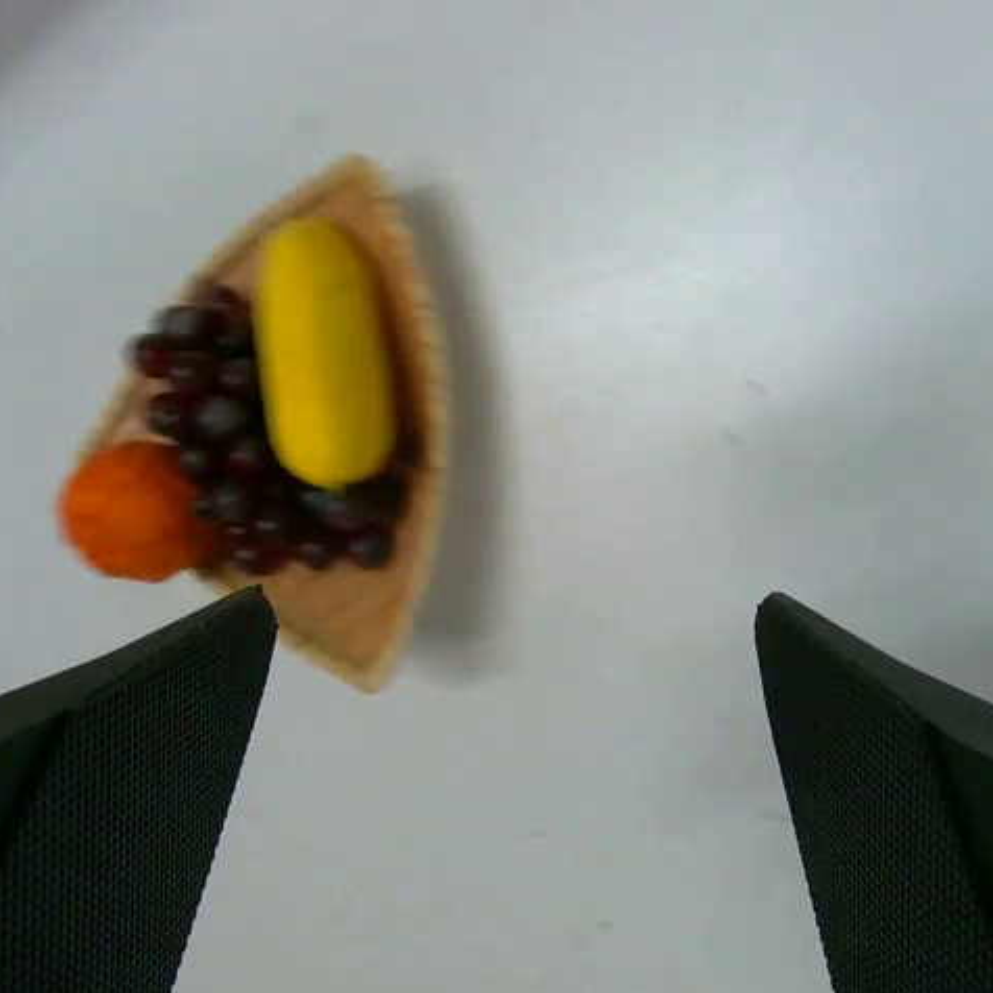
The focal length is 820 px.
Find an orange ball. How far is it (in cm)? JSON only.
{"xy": [126, 516], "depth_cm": 35.6}
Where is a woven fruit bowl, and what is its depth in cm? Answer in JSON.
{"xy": [345, 614], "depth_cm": 37.0}
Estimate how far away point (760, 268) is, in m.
0.315
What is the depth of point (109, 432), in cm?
42.2
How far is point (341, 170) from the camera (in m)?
0.344
